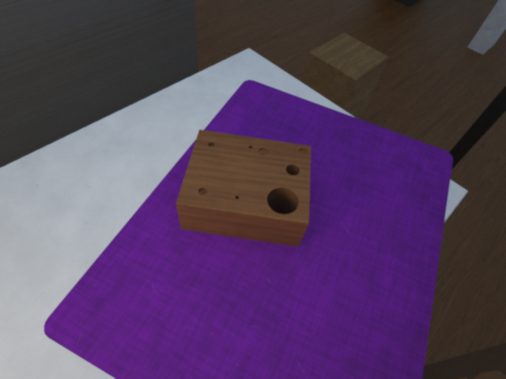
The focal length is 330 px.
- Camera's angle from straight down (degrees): 36°
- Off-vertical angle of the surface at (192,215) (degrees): 0°
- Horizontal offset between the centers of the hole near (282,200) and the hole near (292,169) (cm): 6 centimeters
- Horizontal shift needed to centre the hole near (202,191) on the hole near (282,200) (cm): 11 centimeters
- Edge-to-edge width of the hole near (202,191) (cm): 1 centimeter
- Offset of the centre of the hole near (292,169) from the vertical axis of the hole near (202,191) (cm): 13 centimeters
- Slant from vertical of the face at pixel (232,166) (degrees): 90°
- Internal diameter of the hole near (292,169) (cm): 2 centimeters
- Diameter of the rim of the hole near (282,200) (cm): 4 centimeters
